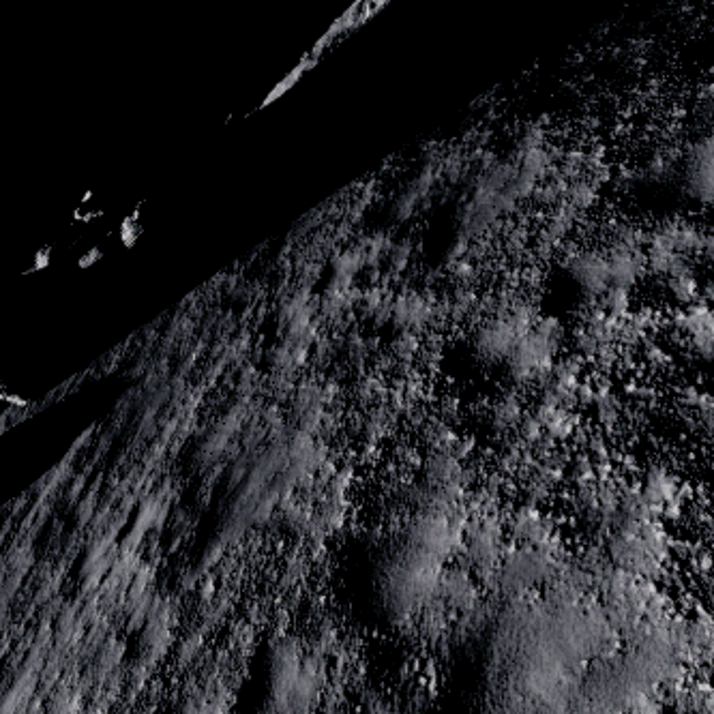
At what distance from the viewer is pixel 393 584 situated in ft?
15.8

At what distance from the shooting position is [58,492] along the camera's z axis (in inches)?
428

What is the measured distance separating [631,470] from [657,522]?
0.47 meters

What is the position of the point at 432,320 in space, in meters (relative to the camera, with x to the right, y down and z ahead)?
(0.76, -0.31, 7.09)

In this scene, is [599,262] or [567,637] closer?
[567,637]

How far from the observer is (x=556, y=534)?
417 centimetres

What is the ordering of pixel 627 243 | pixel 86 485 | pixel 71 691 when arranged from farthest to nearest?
pixel 86 485
pixel 71 691
pixel 627 243

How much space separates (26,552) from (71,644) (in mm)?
3441

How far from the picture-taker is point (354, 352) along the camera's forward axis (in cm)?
770

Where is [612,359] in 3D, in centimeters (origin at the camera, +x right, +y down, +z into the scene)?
(187, 5, 507)

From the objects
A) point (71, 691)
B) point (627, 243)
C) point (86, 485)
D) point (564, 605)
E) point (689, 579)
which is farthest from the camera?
point (86, 485)

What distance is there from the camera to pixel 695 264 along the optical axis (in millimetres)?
5210

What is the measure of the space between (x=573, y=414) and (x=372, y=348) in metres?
2.99

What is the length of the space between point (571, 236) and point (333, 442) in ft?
9.56

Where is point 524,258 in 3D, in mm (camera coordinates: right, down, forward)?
(1594, -874, 6795)

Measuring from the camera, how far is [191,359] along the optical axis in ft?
35.8

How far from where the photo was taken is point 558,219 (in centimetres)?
689

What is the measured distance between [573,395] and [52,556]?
792 cm

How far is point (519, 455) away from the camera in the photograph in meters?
4.96

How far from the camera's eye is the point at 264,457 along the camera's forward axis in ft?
24.1

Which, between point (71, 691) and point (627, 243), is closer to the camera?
point (627, 243)

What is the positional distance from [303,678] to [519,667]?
1797 millimetres

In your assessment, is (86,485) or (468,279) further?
(86,485)
